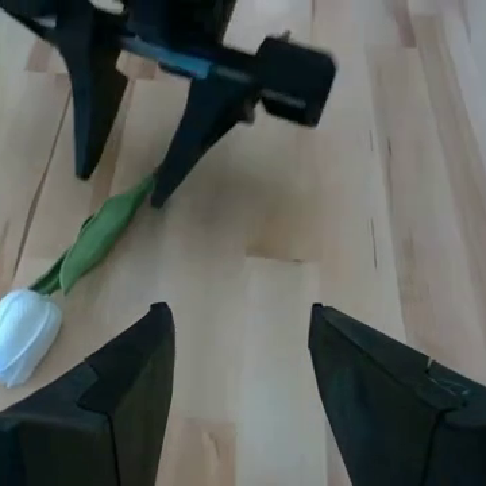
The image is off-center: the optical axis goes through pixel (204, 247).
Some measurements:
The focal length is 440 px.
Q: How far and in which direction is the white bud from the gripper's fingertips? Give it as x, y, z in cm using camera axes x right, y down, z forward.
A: (-9.9, 2.2, 9.8)
